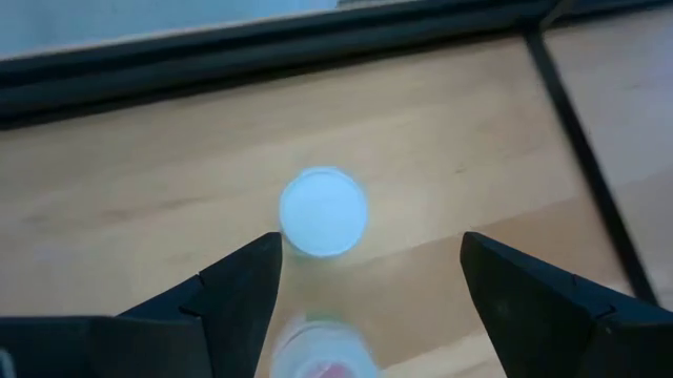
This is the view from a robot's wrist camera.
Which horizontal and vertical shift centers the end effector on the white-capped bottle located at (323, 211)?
Left: 1.5 cm, then up: 1.7 cm

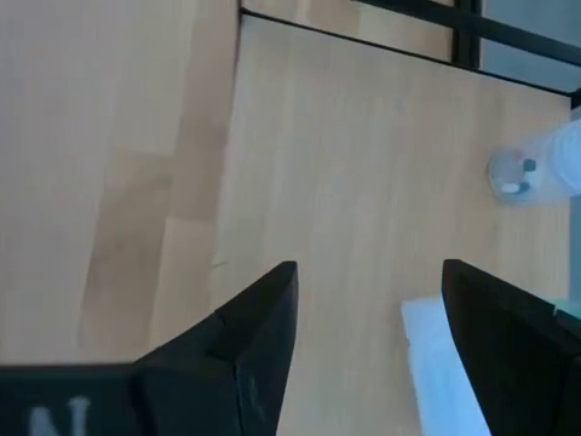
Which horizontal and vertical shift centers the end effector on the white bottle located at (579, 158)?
Right: 9.4 cm, then up: 2.1 cm

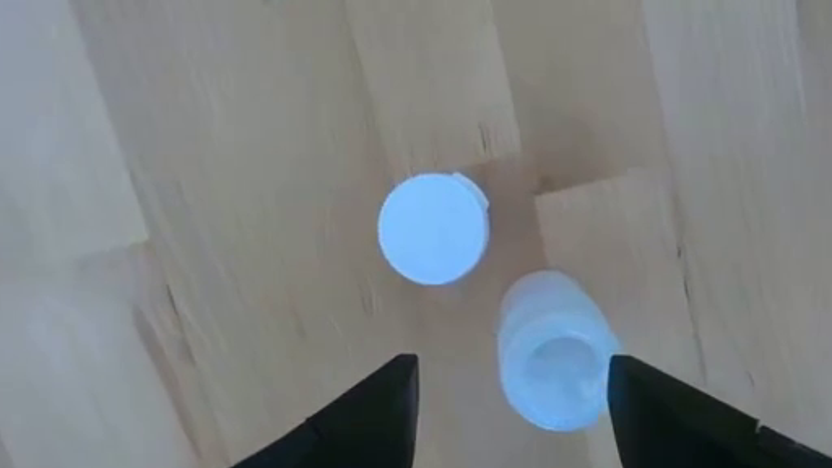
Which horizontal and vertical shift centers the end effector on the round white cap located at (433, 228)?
Left: 1.8 cm, then up: 2.5 cm

